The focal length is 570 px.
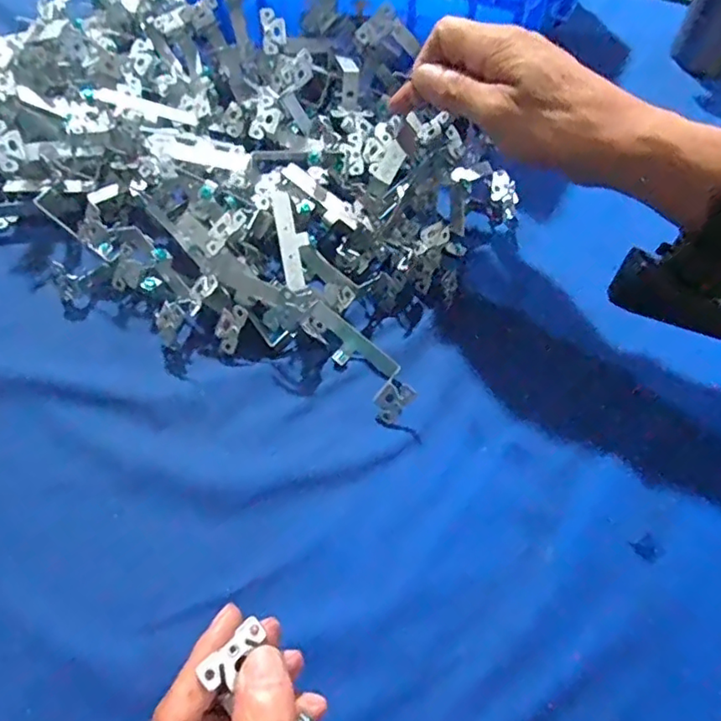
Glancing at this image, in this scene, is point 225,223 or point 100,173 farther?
point 100,173

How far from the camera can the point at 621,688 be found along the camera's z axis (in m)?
0.300

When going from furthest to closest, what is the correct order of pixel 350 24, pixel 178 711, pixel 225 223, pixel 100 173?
pixel 350 24
pixel 100 173
pixel 225 223
pixel 178 711

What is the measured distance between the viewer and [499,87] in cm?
30.7

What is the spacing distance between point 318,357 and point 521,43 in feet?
0.714

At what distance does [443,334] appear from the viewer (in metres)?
0.398

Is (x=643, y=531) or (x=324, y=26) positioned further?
(x=324, y=26)

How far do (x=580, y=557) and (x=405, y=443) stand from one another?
12.1 centimetres

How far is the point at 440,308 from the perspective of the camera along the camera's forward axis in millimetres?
407

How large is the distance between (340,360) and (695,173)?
0.225 m

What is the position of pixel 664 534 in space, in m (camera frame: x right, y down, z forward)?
(0.175, 0.100, 0.330)

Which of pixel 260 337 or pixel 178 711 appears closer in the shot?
pixel 178 711

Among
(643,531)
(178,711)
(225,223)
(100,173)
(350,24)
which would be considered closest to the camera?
(178,711)

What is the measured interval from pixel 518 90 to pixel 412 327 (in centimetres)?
16.2

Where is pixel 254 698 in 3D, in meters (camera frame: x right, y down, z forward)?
(-0.042, 0.134, 0.227)

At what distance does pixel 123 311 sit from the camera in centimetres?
41.4

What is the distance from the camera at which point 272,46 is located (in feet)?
1.502

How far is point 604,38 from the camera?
579 mm

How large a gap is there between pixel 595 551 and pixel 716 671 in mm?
79

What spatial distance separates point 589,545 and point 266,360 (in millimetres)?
232

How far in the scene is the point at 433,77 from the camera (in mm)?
338

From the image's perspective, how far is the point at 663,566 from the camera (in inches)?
12.76

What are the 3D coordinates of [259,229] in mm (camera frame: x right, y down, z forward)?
(-73, -94, 412)
